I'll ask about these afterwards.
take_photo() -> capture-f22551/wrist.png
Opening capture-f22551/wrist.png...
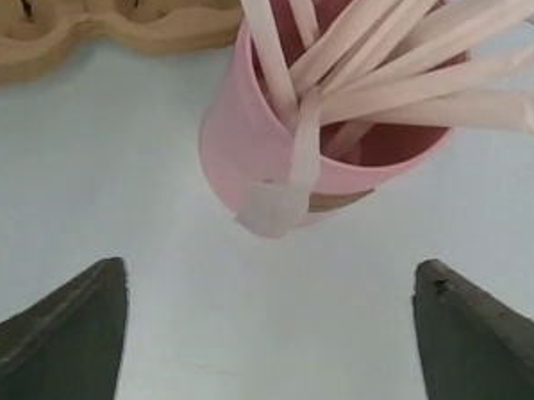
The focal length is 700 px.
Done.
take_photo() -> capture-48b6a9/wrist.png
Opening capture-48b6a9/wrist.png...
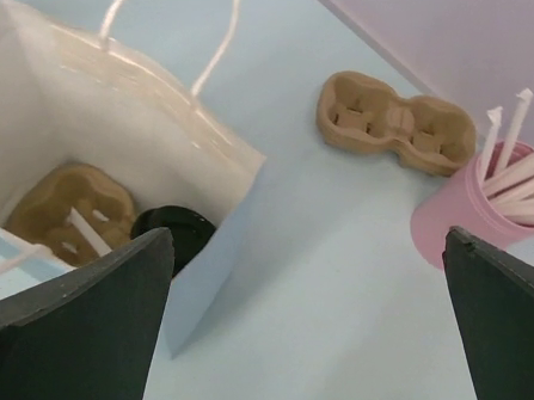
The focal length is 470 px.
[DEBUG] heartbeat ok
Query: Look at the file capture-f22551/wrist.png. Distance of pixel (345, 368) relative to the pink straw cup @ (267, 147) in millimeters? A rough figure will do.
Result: Looks like 175 mm.
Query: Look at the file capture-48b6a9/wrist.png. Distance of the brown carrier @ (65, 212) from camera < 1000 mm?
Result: yes
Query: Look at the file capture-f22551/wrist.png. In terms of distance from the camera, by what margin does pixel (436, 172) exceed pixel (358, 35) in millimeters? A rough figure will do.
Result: By about 132 mm.
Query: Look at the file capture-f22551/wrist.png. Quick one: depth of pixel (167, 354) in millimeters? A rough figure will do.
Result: I'd estimate 408 mm.
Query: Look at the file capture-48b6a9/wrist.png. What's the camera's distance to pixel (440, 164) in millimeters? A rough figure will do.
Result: That's 565 mm.
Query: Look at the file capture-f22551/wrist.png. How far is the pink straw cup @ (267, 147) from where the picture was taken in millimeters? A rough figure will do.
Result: The depth is 318 mm.
